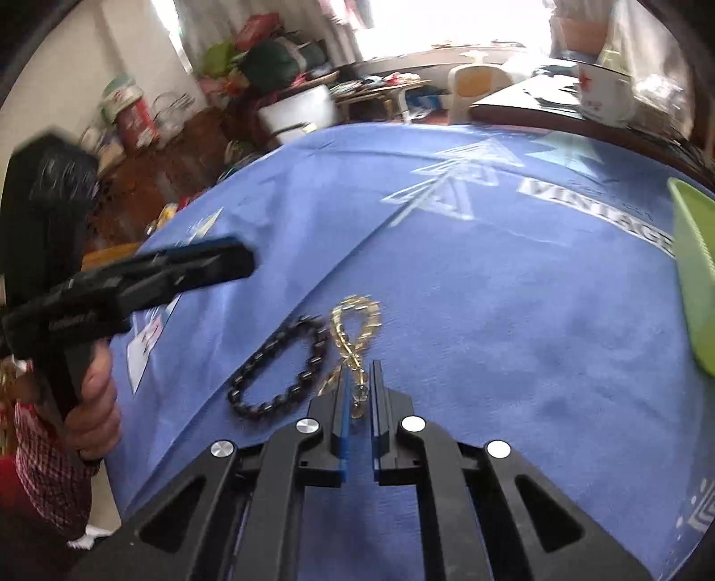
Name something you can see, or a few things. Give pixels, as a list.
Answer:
- dark beaded bracelet (276,372)
- gold chain bracelet (357,322)

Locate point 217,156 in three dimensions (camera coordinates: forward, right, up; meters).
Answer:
(1.598, -1.037, 1.083)

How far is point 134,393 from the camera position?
0.579 feet

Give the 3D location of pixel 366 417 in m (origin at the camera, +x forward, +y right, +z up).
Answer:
(0.122, 0.003, -0.053)

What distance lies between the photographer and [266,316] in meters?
0.185

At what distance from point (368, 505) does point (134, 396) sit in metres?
0.220

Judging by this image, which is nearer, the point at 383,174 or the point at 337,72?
the point at 383,174

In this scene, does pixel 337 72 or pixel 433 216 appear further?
pixel 337 72

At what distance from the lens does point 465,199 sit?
0.208 m

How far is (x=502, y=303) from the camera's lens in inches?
5.42

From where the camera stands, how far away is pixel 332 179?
30.4 centimetres

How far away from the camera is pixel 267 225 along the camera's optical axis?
0.273 m

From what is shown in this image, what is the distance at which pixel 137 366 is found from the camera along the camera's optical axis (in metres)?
0.199

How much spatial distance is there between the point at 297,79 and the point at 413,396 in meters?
2.026

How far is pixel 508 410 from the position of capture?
0.337 feet

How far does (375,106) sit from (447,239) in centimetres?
169.1

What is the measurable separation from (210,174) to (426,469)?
7.020 ft
